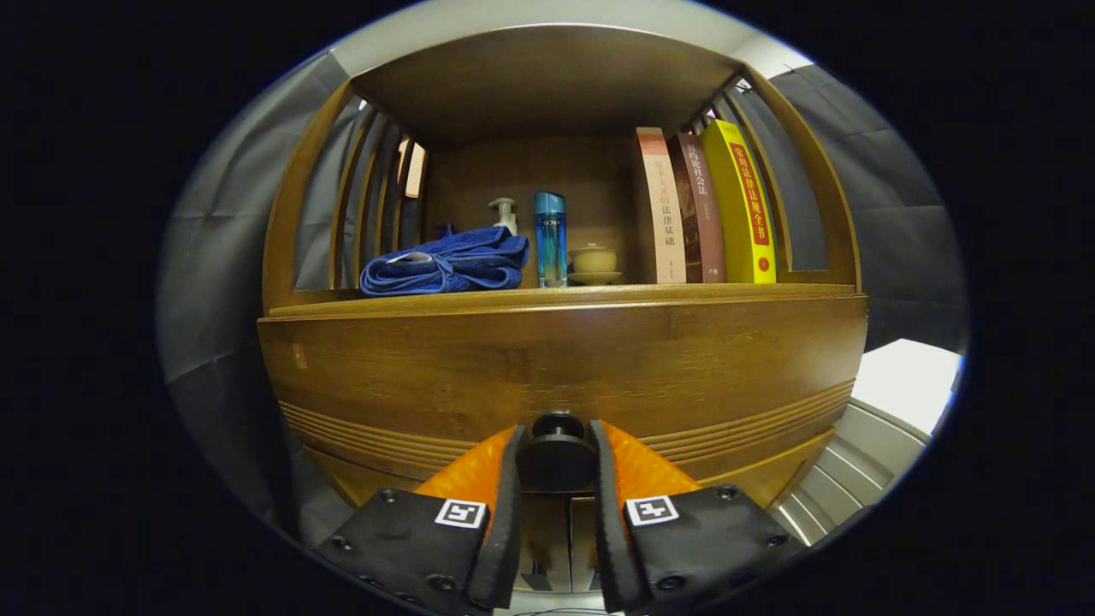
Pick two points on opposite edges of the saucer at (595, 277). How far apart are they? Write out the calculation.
Physical size ≈ 8.2 cm
Edges: (568, 278), (618, 277)
Apparent size = √((618 - 568)² + (278 - 277)²) = 50 px
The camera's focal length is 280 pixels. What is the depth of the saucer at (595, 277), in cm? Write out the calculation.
Depth = focal length × physical size / apparent size = 280 × 8.2 / 50 = 45.9 cm
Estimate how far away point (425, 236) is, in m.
0.52
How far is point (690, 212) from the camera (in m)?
0.34
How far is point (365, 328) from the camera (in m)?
0.15
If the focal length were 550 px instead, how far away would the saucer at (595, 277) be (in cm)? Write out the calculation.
Depth = focal length × physical size / apparent size = 550 × 8.2 / 50 = 90.2 cm
